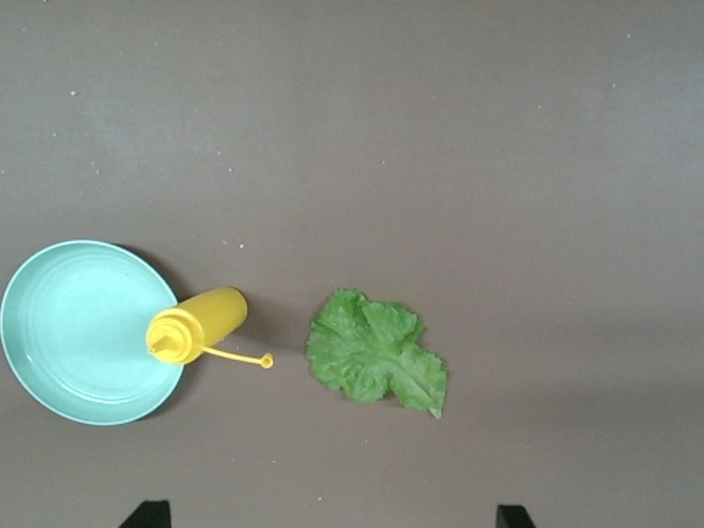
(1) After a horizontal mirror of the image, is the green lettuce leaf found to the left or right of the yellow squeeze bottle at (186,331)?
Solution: left
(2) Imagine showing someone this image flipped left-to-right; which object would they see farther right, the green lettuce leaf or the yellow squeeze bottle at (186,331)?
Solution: the yellow squeeze bottle
